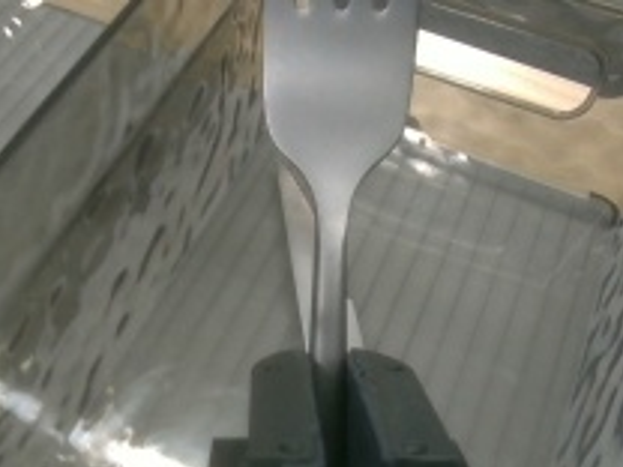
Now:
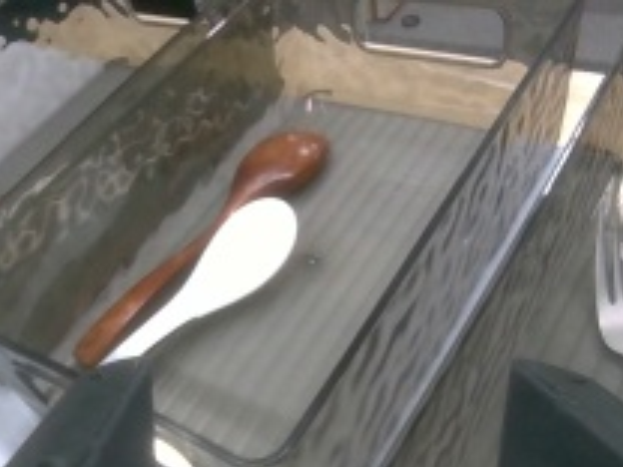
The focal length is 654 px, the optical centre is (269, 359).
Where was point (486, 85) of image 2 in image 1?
out of view
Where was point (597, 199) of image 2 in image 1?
[253, 139]
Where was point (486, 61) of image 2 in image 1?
out of view
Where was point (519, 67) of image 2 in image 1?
out of view
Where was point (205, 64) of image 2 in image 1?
out of view
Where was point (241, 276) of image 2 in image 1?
out of view
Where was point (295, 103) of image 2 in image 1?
out of view
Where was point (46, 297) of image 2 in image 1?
out of view
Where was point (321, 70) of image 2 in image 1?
out of view
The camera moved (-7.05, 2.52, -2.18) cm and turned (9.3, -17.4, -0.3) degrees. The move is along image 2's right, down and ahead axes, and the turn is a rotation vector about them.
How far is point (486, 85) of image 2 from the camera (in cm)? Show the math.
In image 1: out of view, so can't triangulate
Depth ≈ 33.3 cm
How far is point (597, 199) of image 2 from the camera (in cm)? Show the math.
In image 1: (253, 139)
Lens distortion: small
Without the rotation = (253, 139) rotated by (-9.3, 17.4, 0.3) degrees = (454, 247)
Shift in x = 454 - 597 = -143 px
Pixels from centre = 454 - 269 = 185 px
Depth = (focal length × move right - pixels from centre × move ahead) / shift = (654 × (-7.05) - 185 × (-2.18)) / (-143) = (-4610.7 - (-403.3)) / (-143) = -4207.4 / (-143) = 29.4 cm
